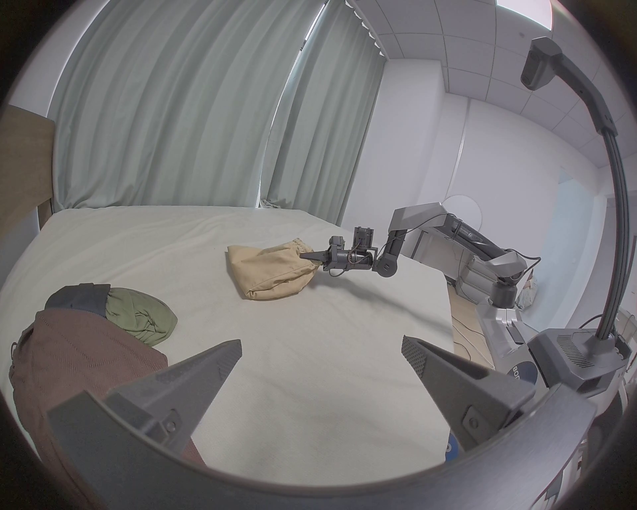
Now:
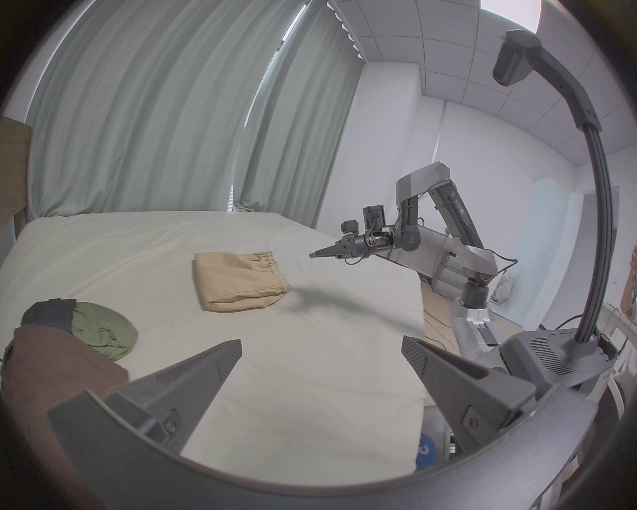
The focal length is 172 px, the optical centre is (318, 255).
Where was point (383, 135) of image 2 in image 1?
[408, 133]
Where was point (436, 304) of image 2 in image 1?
[460, 307]
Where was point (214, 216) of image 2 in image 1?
[243, 212]
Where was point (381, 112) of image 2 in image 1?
[405, 110]
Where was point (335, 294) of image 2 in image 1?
[367, 289]
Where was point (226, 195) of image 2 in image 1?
[254, 192]
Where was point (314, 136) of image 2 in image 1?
[339, 134]
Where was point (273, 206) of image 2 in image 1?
[299, 203]
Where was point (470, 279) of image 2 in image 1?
[499, 278]
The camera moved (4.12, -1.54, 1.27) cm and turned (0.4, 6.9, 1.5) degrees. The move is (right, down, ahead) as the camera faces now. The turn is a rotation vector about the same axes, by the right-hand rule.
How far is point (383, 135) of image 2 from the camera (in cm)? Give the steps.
Match in image 1: (408, 133)
Lens distortion: too large to triangulate
Depth by eye ≈ 182.3 cm
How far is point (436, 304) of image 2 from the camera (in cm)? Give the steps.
Match in image 1: (460, 307)
Lens distortion: too large to triangulate
Depth by eye ≈ 176.1 cm
